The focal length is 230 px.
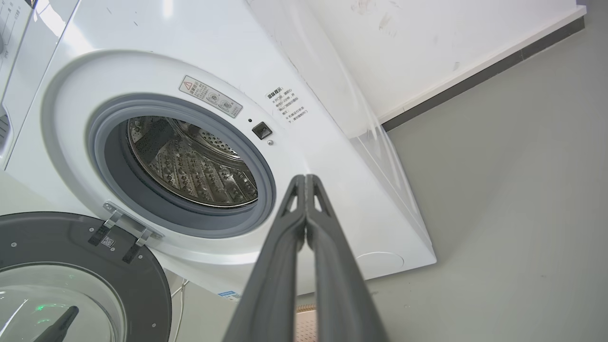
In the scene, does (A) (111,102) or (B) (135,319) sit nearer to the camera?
(A) (111,102)

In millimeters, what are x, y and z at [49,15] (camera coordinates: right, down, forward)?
(-295, -178, 249)

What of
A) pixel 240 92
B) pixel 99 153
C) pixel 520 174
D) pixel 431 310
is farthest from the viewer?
pixel 520 174

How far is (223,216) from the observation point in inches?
22.42

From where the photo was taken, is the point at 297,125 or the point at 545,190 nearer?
the point at 297,125

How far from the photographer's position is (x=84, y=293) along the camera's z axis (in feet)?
1.395

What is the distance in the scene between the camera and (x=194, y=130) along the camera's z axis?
33.12 inches

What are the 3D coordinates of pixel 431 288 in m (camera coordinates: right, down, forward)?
(0.283, 0.263, 0.500)

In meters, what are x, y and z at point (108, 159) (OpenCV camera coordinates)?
(-0.360, -0.017, 0.422)

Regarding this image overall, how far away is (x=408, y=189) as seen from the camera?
0.661 metres

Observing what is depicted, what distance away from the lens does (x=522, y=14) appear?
25.71 inches

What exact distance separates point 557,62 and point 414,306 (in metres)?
0.823

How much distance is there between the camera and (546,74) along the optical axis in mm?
650

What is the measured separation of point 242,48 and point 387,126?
0.822 metres

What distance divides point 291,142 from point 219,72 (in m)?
0.125

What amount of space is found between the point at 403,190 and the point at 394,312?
27.7 centimetres

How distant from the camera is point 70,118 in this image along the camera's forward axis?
35.8 cm

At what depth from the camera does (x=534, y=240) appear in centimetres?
43.5

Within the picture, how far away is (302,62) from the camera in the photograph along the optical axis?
0.985 feet

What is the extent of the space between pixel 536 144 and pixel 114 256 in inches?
39.77

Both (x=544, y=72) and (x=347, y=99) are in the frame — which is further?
(x=544, y=72)

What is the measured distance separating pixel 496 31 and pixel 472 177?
0.487m

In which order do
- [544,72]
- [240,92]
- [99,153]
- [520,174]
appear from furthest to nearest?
[544,72] → [520,174] → [99,153] → [240,92]
